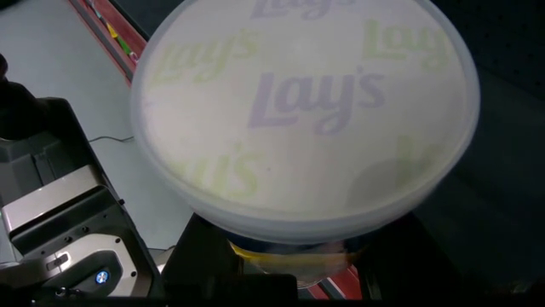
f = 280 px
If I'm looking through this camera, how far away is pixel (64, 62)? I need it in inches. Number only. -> 65.0
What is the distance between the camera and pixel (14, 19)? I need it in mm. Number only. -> 1877
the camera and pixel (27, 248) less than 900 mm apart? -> yes
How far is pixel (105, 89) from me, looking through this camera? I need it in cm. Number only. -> 152.9
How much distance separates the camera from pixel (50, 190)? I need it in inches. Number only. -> 18.3
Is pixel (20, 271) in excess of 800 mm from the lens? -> no
